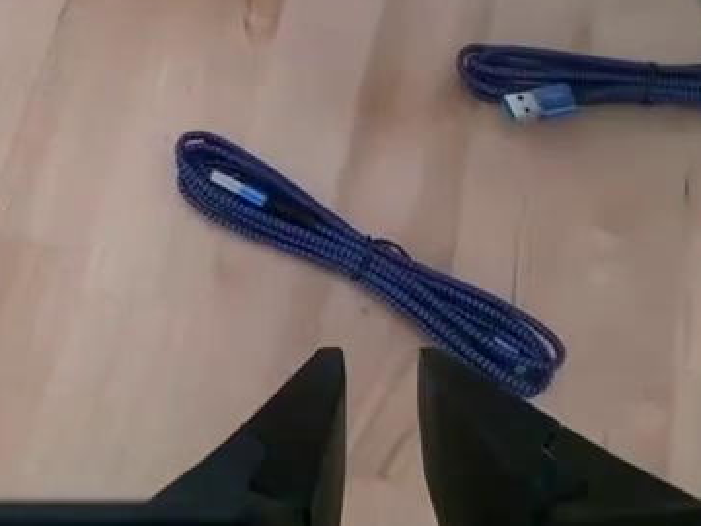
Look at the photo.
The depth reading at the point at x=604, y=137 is 0.274 m.
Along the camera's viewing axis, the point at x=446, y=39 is 0.280 m out.
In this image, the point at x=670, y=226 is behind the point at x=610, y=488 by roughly 0.205 m.
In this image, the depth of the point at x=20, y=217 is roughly 0.242 m.
